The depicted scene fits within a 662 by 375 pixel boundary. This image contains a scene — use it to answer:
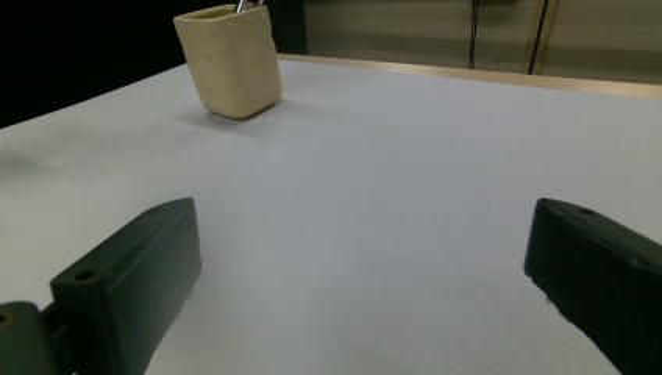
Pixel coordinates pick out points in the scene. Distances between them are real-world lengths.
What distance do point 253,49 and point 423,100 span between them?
19.3 centimetres

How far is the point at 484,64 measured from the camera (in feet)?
4.537

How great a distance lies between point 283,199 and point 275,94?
0.191m

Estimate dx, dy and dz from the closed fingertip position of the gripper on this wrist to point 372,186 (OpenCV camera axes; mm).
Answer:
(23, -7, 148)

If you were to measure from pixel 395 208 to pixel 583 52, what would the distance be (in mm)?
1377

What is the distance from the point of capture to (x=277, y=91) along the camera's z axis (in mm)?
407

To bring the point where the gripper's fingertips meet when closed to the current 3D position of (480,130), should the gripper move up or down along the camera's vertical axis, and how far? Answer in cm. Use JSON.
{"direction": "up", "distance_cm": 5.8}

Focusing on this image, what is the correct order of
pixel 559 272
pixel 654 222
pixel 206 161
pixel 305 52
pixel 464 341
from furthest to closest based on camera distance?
pixel 305 52 → pixel 206 161 → pixel 654 222 → pixel 464 341 → pixel 559 272

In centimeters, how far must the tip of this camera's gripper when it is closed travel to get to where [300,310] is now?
9.3

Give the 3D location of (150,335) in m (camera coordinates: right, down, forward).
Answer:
(-0.036, 0.030, 0.067)

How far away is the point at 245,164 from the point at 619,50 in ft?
4.654

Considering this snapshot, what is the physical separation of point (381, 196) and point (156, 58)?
3.069 ft

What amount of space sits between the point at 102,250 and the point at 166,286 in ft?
0.050

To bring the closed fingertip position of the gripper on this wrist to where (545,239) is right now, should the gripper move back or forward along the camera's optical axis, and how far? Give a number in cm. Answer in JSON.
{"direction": "back", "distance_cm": 2.8}

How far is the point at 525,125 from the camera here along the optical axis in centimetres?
30.7

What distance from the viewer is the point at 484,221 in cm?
21.7

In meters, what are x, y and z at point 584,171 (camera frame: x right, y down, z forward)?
(0.185, -0.011, 0.245)

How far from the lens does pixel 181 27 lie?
1.142 ft

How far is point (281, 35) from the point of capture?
1310 millimetres

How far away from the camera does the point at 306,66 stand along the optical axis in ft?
1.742

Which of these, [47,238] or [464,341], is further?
[47,238]

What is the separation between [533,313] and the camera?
163 mm

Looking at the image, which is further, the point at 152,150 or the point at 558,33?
the point at 558,33

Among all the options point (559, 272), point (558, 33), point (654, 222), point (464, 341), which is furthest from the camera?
point (558, 33)

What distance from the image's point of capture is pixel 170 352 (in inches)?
6.62

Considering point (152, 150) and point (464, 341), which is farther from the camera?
point (152, 150)

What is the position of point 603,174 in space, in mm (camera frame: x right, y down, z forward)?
(194, -9, 239)
